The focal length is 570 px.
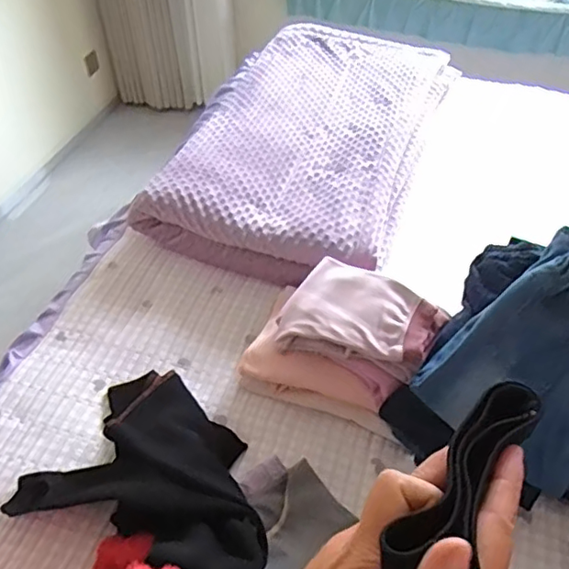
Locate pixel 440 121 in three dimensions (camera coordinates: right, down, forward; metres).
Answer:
(0.447, -0.465, 1.621)

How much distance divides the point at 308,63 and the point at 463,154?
523 millimetres

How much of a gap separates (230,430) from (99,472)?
0.225m

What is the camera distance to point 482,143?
1.607 meters

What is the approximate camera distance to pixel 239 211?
120.0cm

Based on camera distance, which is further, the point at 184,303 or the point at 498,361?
the point at 184,303

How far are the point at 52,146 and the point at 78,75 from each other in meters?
0.390

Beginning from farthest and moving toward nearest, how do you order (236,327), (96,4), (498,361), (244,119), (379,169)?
(96,4), (244,119), (379,169), (236,327), (498,361)

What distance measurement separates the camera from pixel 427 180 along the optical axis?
147.7cm

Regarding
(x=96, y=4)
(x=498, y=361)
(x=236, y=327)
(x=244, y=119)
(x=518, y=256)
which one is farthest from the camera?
(x=96, y=4)

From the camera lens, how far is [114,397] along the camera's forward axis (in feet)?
3.362

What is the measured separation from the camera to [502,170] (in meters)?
1.568

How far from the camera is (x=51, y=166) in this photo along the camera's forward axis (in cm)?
242.3

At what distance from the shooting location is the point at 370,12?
90.58 inches

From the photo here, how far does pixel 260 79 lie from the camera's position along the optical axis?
1603 mm

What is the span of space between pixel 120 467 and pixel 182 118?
217.8cm

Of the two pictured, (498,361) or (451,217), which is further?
(451,217)

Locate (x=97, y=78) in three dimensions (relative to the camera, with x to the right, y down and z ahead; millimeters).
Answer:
(-886, -977, 2692)

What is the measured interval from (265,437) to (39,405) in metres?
0.407

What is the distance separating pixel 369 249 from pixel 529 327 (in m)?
0.371

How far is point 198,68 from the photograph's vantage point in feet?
8.789

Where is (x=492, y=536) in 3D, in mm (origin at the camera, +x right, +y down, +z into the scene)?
(89, 107, 242)

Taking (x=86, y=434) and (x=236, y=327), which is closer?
(x=86, y=434)
